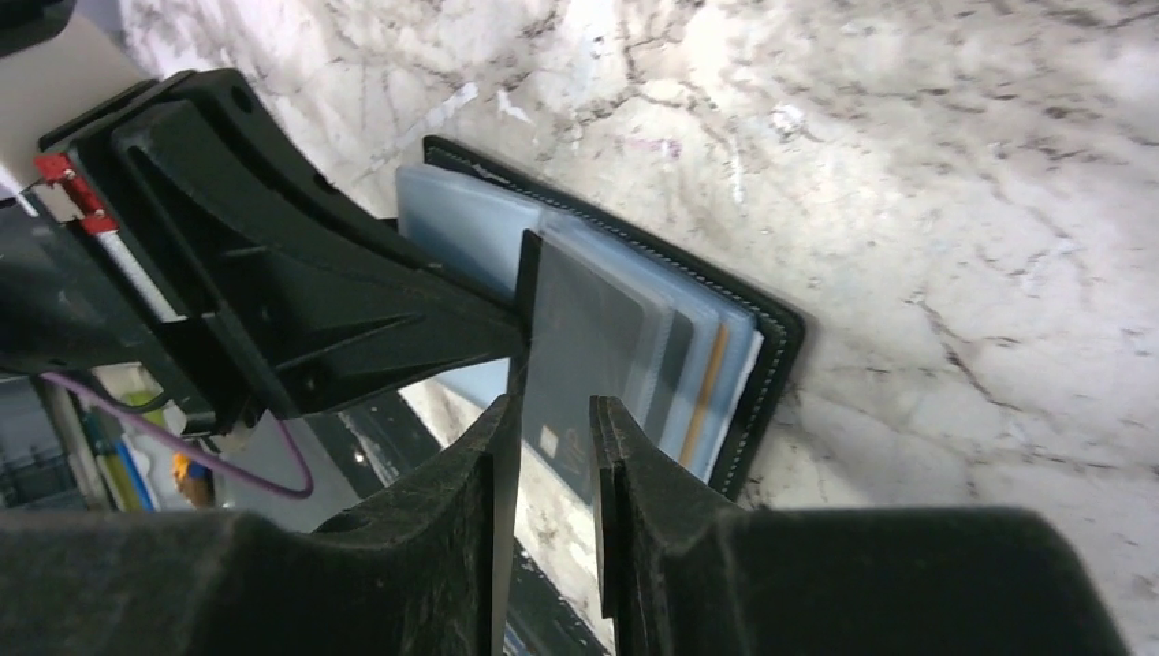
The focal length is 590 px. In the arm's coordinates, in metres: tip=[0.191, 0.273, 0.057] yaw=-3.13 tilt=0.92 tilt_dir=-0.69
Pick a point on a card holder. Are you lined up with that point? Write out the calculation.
Card holder: pixel (448, 156)
Where the gripper would land if lowered straight down: (641, 367)
Error right in the image ≈ -0.099 m
Error up in the image ≈ 0.055 m
Image right, in the arm's axes = (cos(yaw), sin(yaw)) = (cos(-3.13), sin(-3.13)) = (-1.000, -0.012)
Image up, in the arm's axes = (-sin(yaw), cos(yaw)) = (0.012, -1.000)
Move = error right · image right + error up · image up = -0.099 · (-1.000, -0.012) + 0.055 · (0.012, -1.000) = (0.100, -0.054) m
Target = tip + move = (0.191, 0.273) + (0.100, -0.054) = (0.291, 0.219) m
Distance to move = √(0.100² + (-0.054)²) = 0.114 m
Lined up (within 0.02 m)? 0.114 ≥ 0.02, so no
